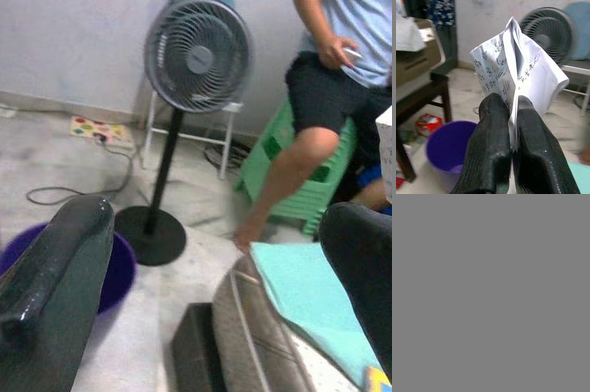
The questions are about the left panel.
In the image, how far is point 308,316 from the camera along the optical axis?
591mm

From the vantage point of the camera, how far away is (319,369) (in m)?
0.52

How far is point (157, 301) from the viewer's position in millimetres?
1017

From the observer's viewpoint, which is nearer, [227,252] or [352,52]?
[352,52]

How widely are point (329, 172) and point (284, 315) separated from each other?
3.024ft

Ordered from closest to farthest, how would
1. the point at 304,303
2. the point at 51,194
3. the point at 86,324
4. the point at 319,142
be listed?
the point at 86,324 → the point at 304,303 → the point at 319,142 → the point at 51,194

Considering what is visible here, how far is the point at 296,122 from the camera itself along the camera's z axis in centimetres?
105.1

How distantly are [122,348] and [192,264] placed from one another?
1.265 ft

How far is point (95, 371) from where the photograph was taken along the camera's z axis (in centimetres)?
81.1

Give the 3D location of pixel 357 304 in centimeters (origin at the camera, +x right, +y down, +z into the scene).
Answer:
(4.2, 2.9, 8.6)

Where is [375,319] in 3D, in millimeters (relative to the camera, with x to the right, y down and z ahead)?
(43, 29, 79)

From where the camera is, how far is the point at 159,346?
0.91 m

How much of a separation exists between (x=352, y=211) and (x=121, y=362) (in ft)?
2.94

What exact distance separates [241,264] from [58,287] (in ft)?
2.21

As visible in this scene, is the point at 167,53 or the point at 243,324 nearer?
the point at 243,324

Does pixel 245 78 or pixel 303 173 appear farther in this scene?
pixel 303 173

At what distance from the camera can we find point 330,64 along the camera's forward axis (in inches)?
42.69

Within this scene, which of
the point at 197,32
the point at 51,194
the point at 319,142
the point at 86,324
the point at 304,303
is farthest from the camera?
the point at 51,194

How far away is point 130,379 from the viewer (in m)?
0.82

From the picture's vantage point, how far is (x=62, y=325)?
66 millimetres

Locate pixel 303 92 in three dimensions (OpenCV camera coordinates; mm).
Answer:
(349, -337, 1075)

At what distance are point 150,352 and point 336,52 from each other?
1.05m
